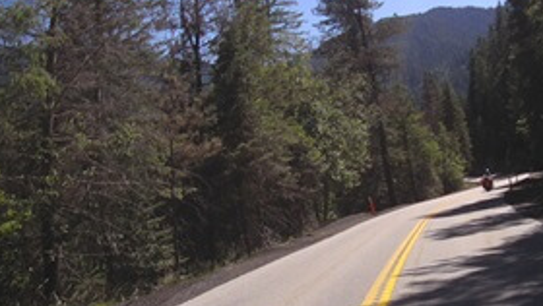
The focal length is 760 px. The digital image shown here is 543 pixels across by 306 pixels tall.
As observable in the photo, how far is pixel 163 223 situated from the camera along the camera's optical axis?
1259 inches

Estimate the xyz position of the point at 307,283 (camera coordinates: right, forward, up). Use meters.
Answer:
(0.67, 13.93, -2.39)

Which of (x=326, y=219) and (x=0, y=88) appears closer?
(x=0, y=88)

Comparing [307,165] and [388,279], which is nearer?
[388,279]

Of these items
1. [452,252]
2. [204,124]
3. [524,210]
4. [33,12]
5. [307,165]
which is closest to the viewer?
[452,252]

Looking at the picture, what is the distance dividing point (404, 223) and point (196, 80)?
14.7 meters

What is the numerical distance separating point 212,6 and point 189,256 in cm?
1282

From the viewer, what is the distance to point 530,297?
8.85m

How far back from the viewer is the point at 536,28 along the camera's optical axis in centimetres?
2903

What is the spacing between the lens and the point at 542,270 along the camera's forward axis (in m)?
11.0

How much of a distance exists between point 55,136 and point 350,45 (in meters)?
35.9

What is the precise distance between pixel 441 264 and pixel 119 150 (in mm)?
12039

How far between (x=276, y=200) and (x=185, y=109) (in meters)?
8.60

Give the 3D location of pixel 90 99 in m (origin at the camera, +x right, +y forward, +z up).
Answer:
(-5.34, 23.31, 1.58)

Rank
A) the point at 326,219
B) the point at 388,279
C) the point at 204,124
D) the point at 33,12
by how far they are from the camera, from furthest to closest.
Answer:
1. the point at 326,219
2. the point at 204,124
3. the point at 33,12
4. the point at 388,279

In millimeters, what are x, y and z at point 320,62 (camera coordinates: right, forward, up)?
(3669, 55719, 6592)

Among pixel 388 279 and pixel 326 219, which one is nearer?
pixel 388 279

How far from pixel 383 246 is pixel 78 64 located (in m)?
10.1

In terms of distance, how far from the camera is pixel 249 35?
36.0 metres

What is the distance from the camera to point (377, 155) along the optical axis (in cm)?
5944

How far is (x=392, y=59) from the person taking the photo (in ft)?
180

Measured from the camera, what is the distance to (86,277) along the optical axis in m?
23.0

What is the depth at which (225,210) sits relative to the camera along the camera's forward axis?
34716mm
